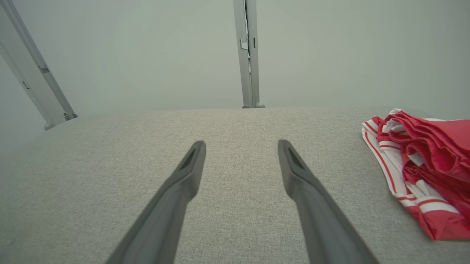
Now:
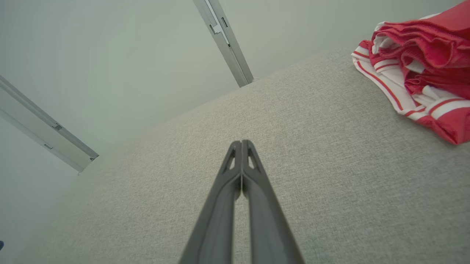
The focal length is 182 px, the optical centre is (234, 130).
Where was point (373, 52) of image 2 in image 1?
[383, 131]
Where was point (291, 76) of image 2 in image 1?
[301, 119]
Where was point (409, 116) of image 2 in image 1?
[401, 200]
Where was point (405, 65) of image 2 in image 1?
[407, 154]
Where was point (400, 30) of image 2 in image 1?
[414, 125]
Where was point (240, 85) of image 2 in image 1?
[246, 105]
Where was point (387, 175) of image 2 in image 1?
[371, 247]
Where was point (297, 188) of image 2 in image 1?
[288, 232]
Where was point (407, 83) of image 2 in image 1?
[404, 170]
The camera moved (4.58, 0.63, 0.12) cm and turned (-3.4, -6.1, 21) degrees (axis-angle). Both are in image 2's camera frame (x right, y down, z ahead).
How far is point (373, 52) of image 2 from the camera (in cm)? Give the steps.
Match in image 1: (383, 131)
Lens distortion: too large to triangulate
Estimated depth: about 24.3 cm
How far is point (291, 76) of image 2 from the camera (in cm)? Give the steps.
Match in image 1: (301, 119)
Lens distortion: small
With the camera's turn undone = (301, 119) rotated by (3.4, 6.1, -21) degrees = (313, 79)
Disparity in x = 313 - 291 = 22 px
Pixels from centre = 313 - 234 = 79 px
Depth = (focal length * move right - pixels from centre * move ahead) / disparity = (182 * 4.58 - 79 * 0.12) / 22 = (833.56 - 9.48) / 22 = 824.08 / 22 = 37.5 cm
